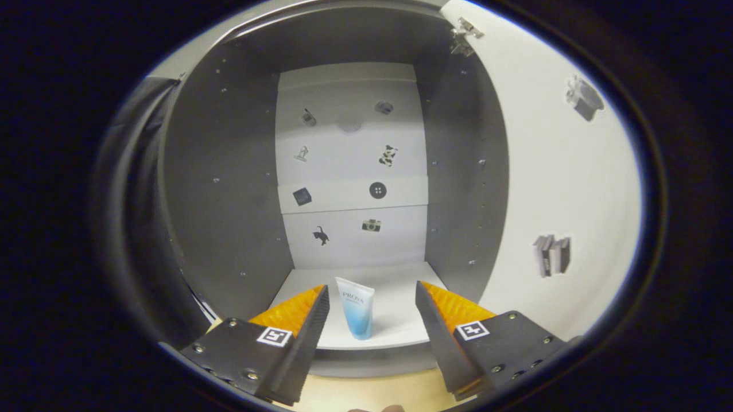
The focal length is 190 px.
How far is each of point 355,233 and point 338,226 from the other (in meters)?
0.042

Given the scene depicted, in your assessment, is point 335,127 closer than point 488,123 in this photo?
No

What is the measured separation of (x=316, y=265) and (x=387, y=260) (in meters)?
0.179

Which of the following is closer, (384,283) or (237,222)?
(237,222)

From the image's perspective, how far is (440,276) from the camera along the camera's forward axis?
1.163ft

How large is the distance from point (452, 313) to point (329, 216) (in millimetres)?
367

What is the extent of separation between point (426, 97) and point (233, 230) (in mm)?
472

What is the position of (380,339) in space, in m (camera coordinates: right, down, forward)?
(0.018, 0.217, 0.203)

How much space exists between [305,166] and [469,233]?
0.364 m

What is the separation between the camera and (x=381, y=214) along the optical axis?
430 millimetres

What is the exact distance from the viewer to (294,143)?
391mm

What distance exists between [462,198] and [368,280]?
0.270 m

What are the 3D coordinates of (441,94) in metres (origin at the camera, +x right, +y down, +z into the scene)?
(0.135, -0.240, 0.270)

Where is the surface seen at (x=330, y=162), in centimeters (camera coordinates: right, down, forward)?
(-8.0, -11.1, 40.6)

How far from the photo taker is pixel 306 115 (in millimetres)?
381

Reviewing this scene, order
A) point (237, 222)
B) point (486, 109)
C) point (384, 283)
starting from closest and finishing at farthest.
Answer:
point (486, 109)
point (237, 222)
point (384, 283)

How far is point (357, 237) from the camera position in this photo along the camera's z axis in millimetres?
434

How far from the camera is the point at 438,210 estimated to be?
1.207 ft

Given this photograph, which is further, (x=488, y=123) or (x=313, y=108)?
(x=313, y=108)

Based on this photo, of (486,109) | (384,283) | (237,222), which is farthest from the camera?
(384,283)

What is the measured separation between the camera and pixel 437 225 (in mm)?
377

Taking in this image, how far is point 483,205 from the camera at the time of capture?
0.213m

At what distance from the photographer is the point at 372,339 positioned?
0.203 meters
